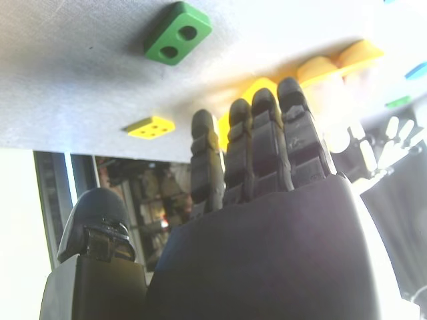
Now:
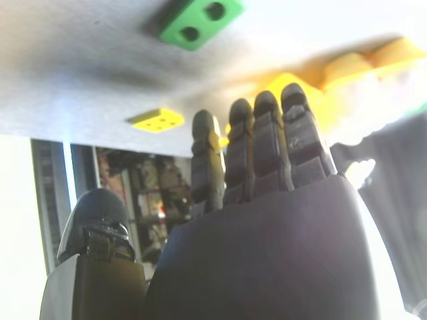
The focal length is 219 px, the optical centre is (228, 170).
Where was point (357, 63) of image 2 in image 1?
[324, 65]
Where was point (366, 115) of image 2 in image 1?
[335, 110]
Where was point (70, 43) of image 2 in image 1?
[69, 65]
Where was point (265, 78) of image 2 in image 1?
[244, 83]
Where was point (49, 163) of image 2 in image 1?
[52, 175]
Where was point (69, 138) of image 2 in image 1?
[70, 148]
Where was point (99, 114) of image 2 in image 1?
[97, 124]
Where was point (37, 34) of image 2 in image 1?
[42, 59]
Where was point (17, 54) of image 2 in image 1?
[25, 76]
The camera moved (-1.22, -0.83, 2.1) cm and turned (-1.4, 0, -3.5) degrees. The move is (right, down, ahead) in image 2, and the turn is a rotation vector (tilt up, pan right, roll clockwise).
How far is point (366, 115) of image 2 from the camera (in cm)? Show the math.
Same point in image 1: (335, 110)
Lens distortion: small
With the camera's turn undone = (335, 110) rotated by (1.4, 0, 3.5) degrees = (339, 111)
Parallax in x = 339 - 366 = -27 px
Pixels from centre = 339 - 228 = 111 px
Depth = (focal length × move right - pixels from centre × move ahead) / parallax = (219 × (-1.22) - 111 × 2.1) / (-27) = (-267.18 - 233.1) / (-27) = -500.28 / (-27) = 18.5 cm
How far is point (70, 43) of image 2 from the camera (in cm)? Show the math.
Same point in image 1: (69, 65)
Lens distortion: small
With the camera's turn undone = (69, 65) rotated by (1.4, 0, 3.5) degrees = (74, 49)
Parallax in y = 49 - 43 = 6 px, too small to triangulate
Depth by eye ≈ 11.5 cm
